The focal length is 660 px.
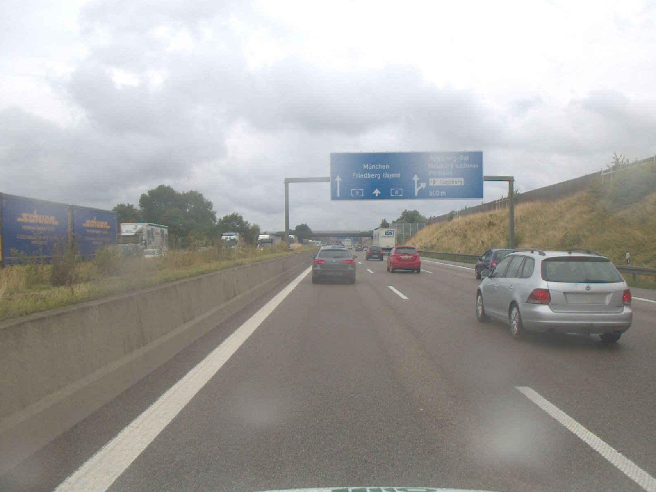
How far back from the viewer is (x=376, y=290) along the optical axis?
22.4m

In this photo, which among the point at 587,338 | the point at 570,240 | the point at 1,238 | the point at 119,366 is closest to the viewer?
the point at 119,366

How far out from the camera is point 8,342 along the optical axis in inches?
189

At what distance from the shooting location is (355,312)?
1498 centimetres

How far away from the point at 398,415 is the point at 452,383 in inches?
62.8

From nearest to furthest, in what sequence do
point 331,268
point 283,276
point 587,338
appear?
1. point 587,338
2. point 331,268
3. point 283,276

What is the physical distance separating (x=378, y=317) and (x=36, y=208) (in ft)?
85.4

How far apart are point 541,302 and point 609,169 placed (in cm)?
5686

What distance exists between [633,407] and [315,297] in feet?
43.8

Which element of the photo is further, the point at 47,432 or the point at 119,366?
the point at 119,366

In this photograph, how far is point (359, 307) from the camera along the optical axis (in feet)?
53.4

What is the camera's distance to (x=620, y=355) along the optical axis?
30.4ft

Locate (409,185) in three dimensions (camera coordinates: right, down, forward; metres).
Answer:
(7.55, -5.30, 60.90)

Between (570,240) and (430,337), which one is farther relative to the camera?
(570,240)

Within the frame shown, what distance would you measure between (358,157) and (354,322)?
1914 inches

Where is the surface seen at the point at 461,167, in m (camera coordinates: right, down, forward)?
(12.29, -6.87, 60.77)

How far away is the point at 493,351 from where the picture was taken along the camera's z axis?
961 centimetres

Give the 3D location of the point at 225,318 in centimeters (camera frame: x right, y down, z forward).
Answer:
(-199, 135, 1296)

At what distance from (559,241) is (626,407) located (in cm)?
4849

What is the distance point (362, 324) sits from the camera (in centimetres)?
1288

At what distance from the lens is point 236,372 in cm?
806

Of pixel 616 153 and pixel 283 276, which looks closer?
pixel 283 276

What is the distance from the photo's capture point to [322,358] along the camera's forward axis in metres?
9.00
